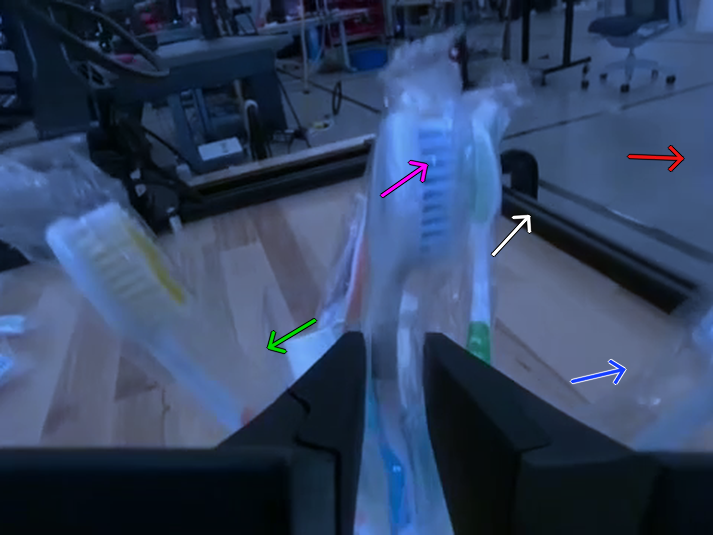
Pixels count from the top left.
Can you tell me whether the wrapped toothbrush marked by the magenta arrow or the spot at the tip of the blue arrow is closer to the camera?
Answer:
wrapped toothbrush marked by the magenta arrow
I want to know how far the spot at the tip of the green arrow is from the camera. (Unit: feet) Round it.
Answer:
1
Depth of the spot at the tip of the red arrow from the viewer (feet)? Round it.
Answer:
9
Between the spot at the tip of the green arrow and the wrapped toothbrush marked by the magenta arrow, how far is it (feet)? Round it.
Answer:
1
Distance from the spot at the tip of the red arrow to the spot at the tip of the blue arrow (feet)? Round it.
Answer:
10
